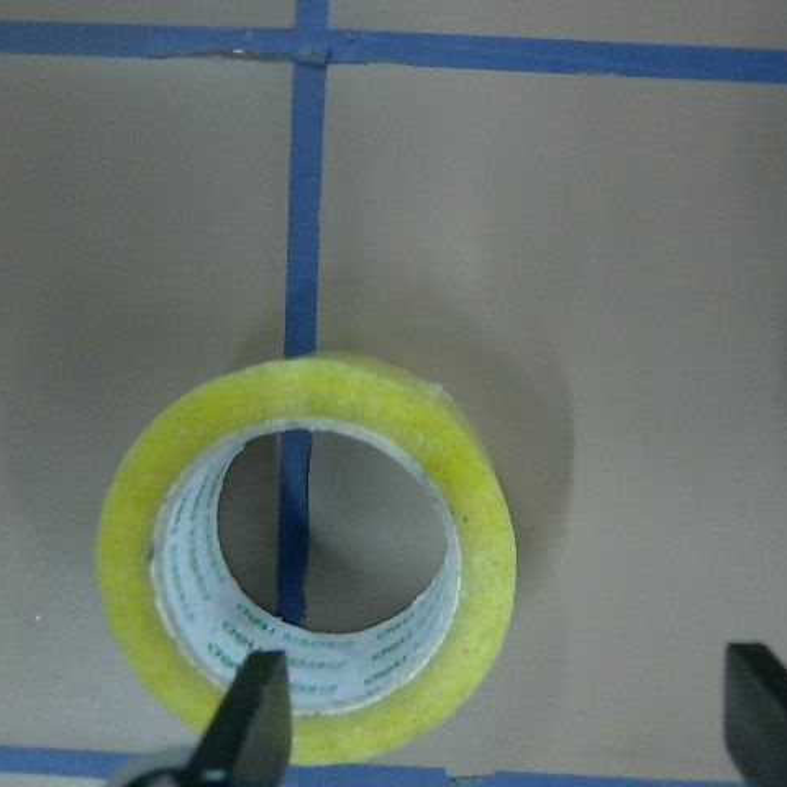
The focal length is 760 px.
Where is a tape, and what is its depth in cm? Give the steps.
Pixel: (371, 689)
Opposite edges: (112, 628), (502, 498)
Size in the image = sqrt((502 - 112)^2 + (628 - 498)^2) = 411 px
Physical size ≈ 10.8 cm
Distance = focal length * physical size / size in the image = 760 * 10.8 / 411 = 20.0 cm
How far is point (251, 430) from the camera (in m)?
0.20
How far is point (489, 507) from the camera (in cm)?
19.7
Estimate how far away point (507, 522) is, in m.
0.20
